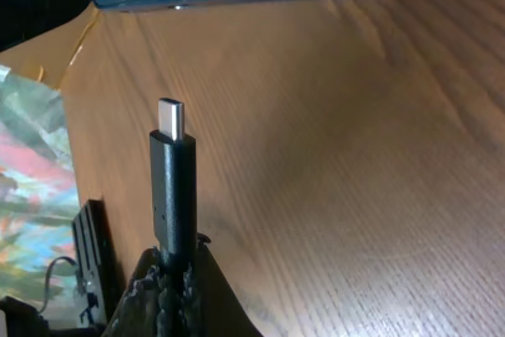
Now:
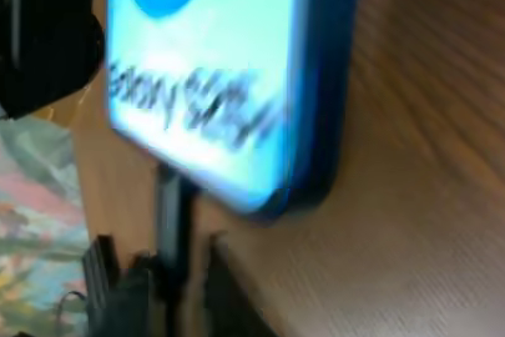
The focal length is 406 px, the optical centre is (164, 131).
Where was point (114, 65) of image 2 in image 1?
moved
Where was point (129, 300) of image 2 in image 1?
on the gripper
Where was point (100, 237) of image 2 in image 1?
[91, 202]
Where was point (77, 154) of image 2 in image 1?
[69, 118]
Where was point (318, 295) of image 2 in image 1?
[322, 265]
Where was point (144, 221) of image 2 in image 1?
[137, 186]
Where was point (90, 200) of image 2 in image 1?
[81, 164]
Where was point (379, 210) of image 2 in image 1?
[394, 178]
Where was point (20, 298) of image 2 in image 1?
[9, 261]
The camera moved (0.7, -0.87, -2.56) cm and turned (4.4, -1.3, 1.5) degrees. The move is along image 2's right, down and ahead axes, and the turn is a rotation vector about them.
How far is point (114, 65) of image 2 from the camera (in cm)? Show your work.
Same point in image 1: it moved, so can't triangulate
Estimated depth ≈ 9.9 cm
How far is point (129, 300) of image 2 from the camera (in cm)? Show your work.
Same point in image 1: it moves with the camera, so can't triangulate
Estimated depth ≈ 6.9 cm
